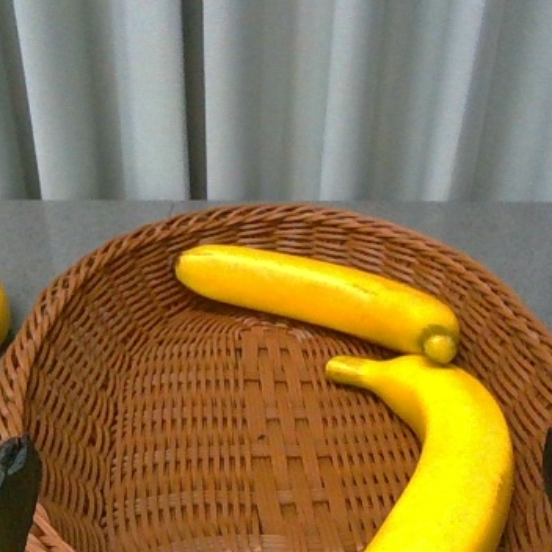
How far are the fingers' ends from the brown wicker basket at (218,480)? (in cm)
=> Approximately 20.5 cm
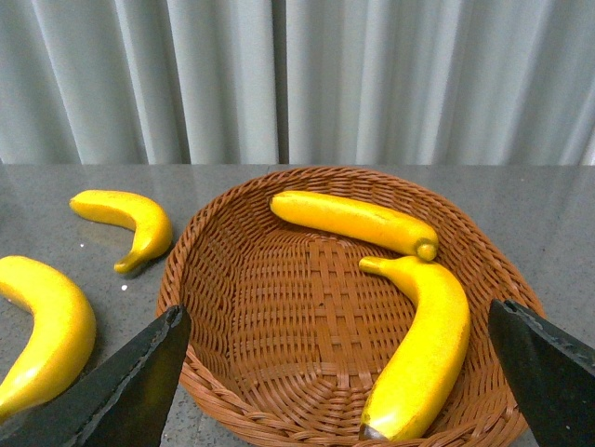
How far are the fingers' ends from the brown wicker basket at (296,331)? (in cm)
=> Approximately 20.5 cm
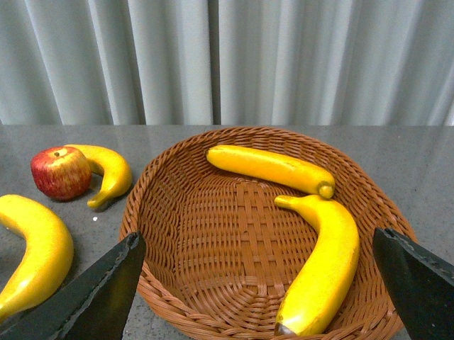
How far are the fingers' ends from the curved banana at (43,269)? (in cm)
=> Approximately 23.3 cm
